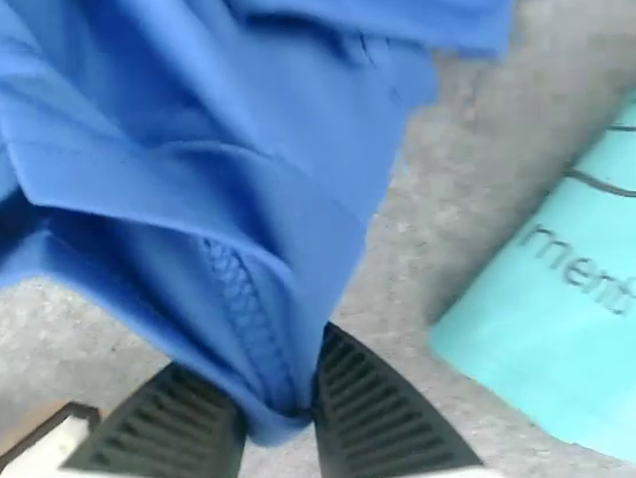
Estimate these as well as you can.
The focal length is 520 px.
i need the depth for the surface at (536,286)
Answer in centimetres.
22.9 cm
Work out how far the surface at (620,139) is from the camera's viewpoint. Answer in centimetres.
21.1 cm
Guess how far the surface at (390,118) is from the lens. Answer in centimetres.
20.2 cm
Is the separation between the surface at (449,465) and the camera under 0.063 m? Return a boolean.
false
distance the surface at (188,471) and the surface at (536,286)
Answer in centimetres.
18.8 cm
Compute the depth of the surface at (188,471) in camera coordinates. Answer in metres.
0.083 m
